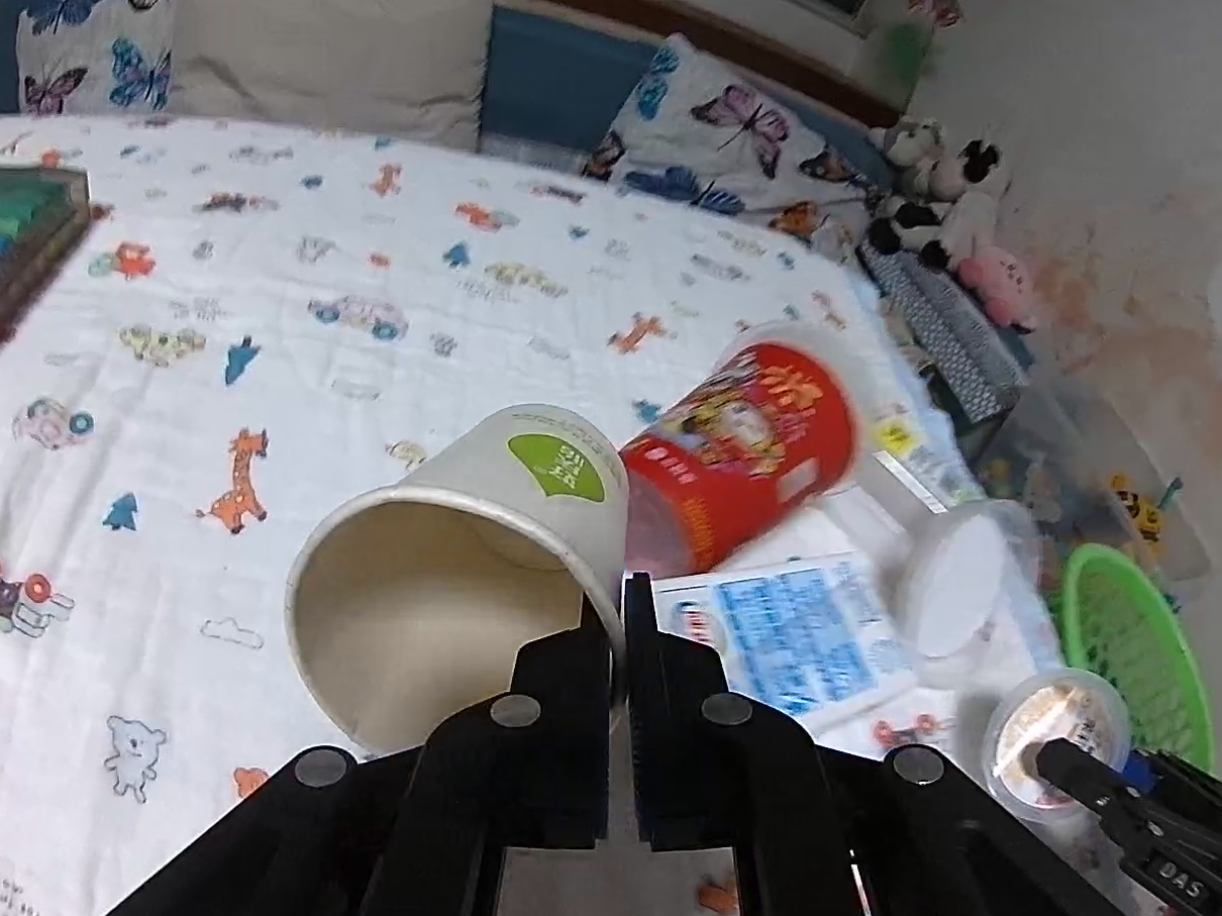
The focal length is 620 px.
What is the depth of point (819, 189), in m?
1.155
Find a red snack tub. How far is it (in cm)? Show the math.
Pixel: (741, 444)
Opposite edges: (684, 398), (772, 528)
Span in pixels = √((772 − 684)² + (528 − 398)²) = 157 px
Physical span ≈ 6.2 cm
Depth = focal length × physical span / span in pixels = 620 × 6.2 / 157 = 24.5 cm
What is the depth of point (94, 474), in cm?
18.7
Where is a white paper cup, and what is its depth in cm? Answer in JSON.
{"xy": [459, 555], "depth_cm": 14.6}
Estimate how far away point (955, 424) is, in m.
1.036
